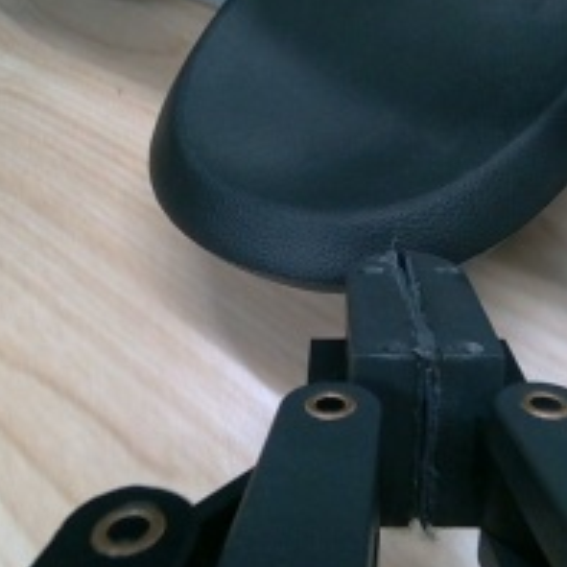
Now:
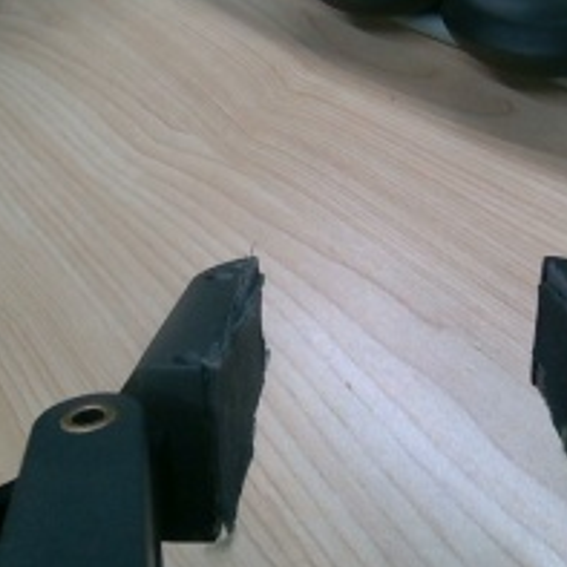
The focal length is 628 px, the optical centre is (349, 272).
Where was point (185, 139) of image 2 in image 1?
out of view
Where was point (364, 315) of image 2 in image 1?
[59, 463]
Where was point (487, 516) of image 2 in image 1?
out of view
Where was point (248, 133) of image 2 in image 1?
out of view
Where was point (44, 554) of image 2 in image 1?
on the gripper
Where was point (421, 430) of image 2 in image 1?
out of view
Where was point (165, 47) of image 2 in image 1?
out of view
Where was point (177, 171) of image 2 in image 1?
out of view
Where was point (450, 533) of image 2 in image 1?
out of view
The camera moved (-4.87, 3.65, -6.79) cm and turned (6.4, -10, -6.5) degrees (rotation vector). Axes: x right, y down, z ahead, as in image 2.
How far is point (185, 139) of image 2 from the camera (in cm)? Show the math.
In image 1: out of view, so can't triangulate
Depth: about 28.2 cm
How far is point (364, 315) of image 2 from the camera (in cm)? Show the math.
In image 1: (59, 463)
Lens distortion: small
Corrected for the turn = (59, 463) rotated by (-6.4, 10, 6.5) degrees = (153, 500)
Parallax in x = 153 - 364 = -211 px
Pixels from centre = 153 - 349 = -196 px
Depth = (focal length * move right - pixels from centre * move ahead) / parallax = (628 * (-4.87) - (-196) * (-6.79)) / (-211) = (-3058.36 - 1330.84) / (-211) = -4389.2 / (-211) = 20.8 cm
